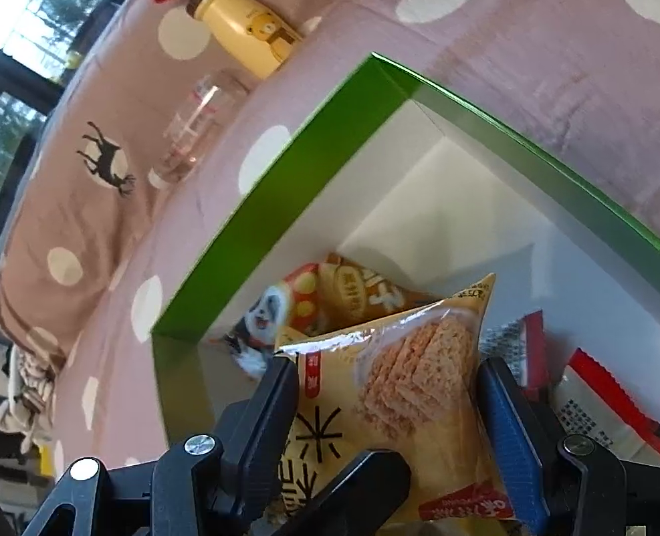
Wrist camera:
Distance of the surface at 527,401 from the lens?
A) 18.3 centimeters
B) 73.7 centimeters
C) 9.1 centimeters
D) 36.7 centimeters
C
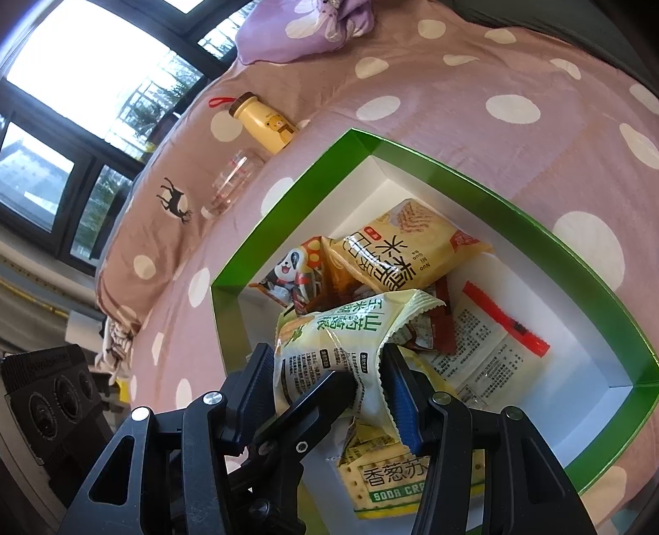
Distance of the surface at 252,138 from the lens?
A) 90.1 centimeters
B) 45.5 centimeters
B
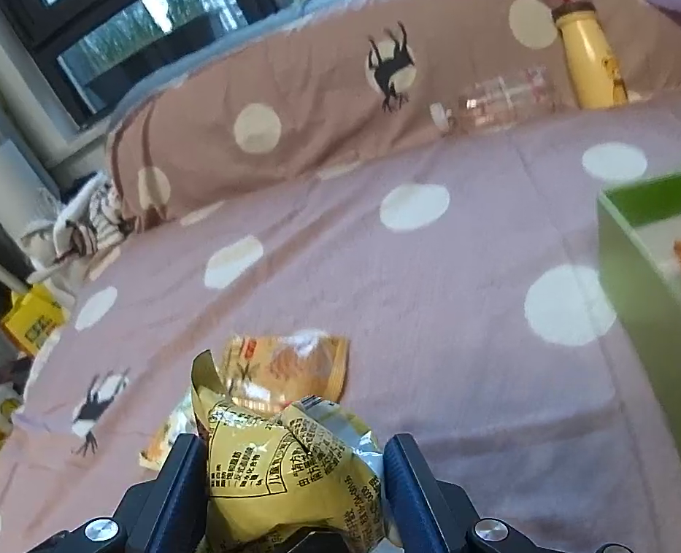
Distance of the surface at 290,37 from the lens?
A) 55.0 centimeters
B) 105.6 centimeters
A
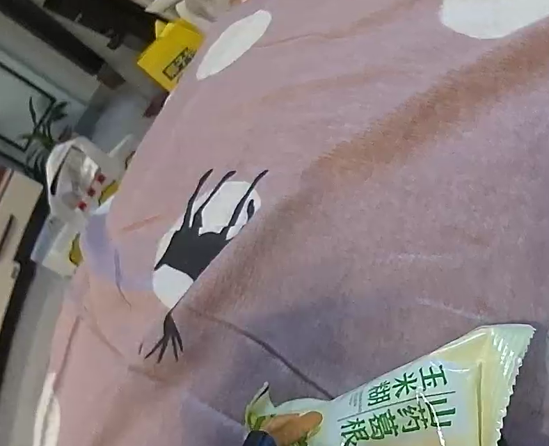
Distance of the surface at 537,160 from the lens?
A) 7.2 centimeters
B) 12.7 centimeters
B
